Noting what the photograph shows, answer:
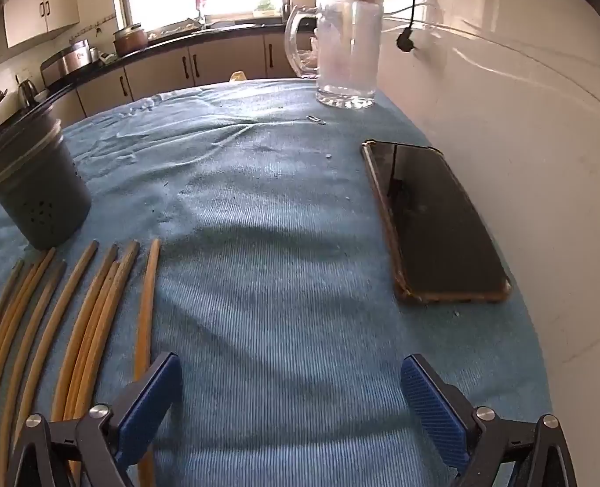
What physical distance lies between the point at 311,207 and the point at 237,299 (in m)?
0.08

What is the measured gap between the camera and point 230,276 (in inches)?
5.53

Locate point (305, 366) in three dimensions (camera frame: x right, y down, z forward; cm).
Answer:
(0.3, 5.3, 10.9)

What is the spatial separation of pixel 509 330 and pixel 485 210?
25.7cm

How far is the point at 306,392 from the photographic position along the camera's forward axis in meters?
0.10

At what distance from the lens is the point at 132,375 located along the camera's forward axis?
3.93 inches

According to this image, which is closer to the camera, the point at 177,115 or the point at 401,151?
the point at 401,151

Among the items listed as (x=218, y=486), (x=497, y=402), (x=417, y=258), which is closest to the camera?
(x=218, y=486)

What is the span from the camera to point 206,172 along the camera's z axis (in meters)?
0.21

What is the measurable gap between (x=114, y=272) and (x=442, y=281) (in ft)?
0.63

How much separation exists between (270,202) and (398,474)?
0.562ft

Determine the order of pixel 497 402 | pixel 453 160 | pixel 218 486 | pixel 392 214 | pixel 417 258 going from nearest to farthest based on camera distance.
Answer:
pixel 218 486, pixel 497 402, pixel 417 258, pixel 392 214, pixel 453 160

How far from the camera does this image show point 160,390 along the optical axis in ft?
0.26

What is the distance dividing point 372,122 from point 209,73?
48.07 inches

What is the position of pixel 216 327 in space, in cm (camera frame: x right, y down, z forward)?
(-4.0, 4.0, 12.0)

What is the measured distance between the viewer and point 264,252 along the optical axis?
0.15 m

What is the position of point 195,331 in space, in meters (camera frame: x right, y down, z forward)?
(-0.051, 0.042, 0.118)

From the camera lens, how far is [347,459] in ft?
0.27

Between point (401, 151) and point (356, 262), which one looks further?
point (401, 151)

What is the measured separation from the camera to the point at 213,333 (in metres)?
0.12

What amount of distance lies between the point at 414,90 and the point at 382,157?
0.40 metres

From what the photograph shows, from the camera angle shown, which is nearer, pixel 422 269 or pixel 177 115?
pixel 422 269

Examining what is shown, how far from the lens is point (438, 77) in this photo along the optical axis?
36.8 cm
